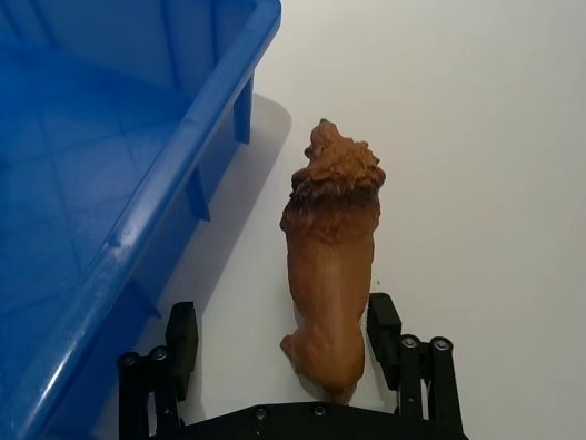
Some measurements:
Measured from the camera, the surface at column 129, row 136 is 21.4 cm away.
The range from the camera to the surface at column 264, row 168 is 21.9 cm.
Of the surface at column 559, row 11 and the surface at column 20, row 130, the one in front from the camera's view is the surface at column 20, row 130.
